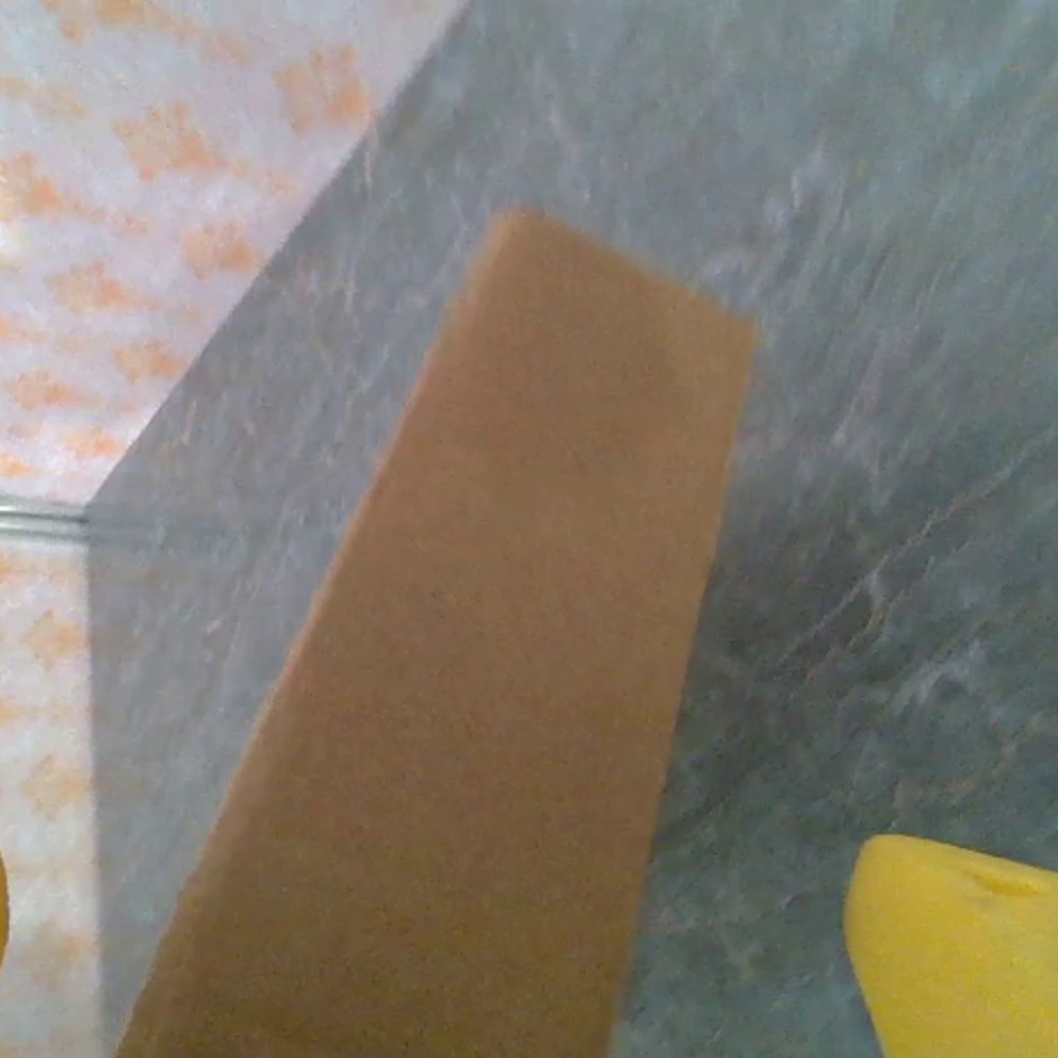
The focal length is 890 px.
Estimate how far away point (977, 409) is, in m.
0.232
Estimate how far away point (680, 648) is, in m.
0.133
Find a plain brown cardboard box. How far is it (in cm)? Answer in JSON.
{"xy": [409, 906], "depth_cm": 10.5}
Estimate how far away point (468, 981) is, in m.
0.104
